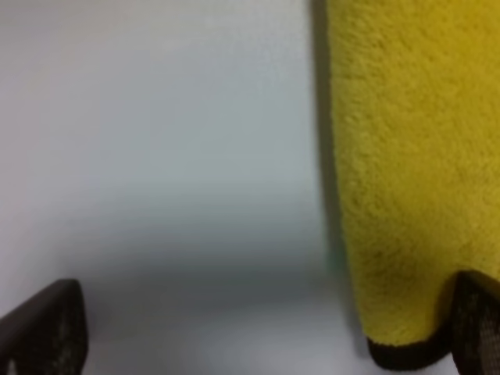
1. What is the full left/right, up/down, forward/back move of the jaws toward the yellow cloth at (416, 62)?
right 0.03 m, up 0.06 m, forward 0.00 m
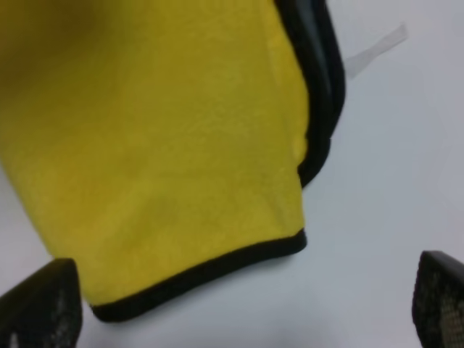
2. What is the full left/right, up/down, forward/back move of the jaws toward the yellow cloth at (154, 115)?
left 0.04 m, up 0.02 m, forward 0.10 m
